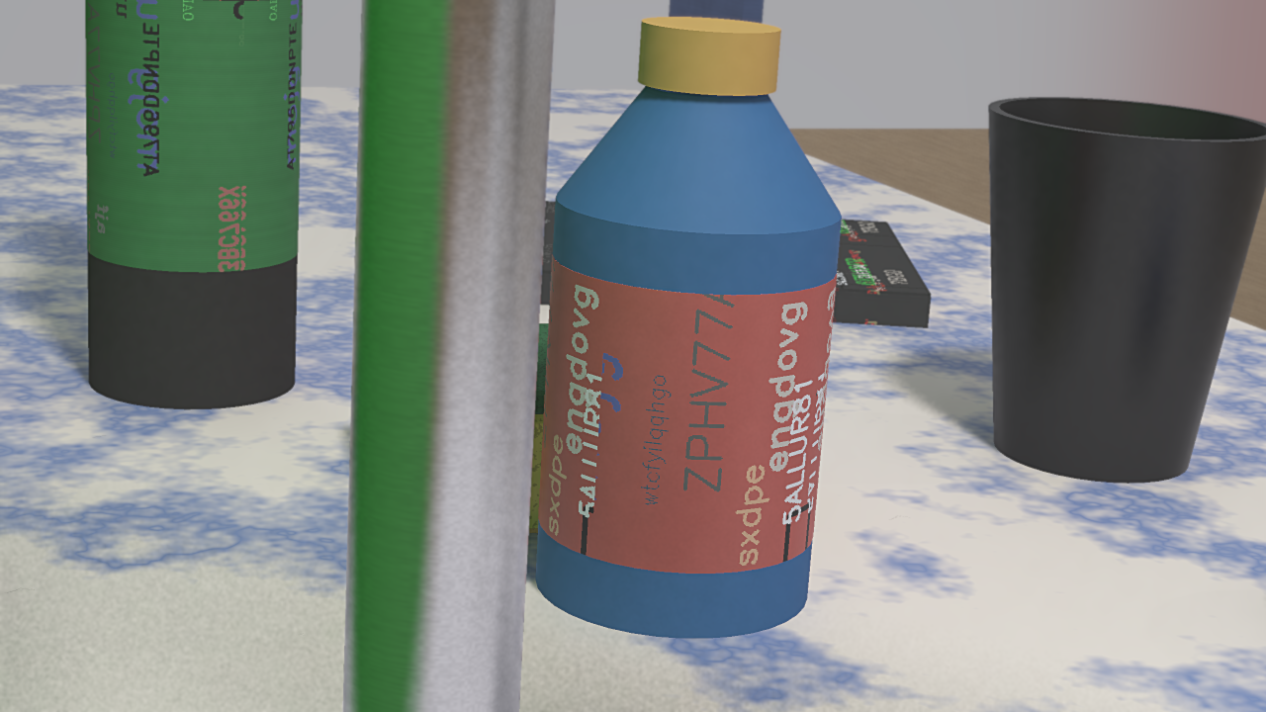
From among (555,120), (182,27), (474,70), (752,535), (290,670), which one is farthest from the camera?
(555,120)

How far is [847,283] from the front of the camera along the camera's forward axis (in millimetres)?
726

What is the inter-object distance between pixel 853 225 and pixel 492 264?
0.66 meters

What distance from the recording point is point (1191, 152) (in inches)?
20.63

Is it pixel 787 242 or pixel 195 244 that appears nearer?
pixel 787 242

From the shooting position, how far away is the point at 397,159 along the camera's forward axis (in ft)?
0.60

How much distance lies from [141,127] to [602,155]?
17.8 centimetres

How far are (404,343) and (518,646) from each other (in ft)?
0.11

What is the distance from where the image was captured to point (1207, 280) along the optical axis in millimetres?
542

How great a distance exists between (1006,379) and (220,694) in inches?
10.35

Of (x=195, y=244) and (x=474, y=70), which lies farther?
(x=195, y=244)

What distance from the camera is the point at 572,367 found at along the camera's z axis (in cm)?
43.2

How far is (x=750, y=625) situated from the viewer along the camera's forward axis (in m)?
0.44

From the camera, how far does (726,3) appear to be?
3.31 meters

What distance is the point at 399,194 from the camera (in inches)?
7.26

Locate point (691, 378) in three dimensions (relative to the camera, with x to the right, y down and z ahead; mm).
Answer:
(12, 5, 419)

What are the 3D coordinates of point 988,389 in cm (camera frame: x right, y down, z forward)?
(11.4, 1.1, 64.6)
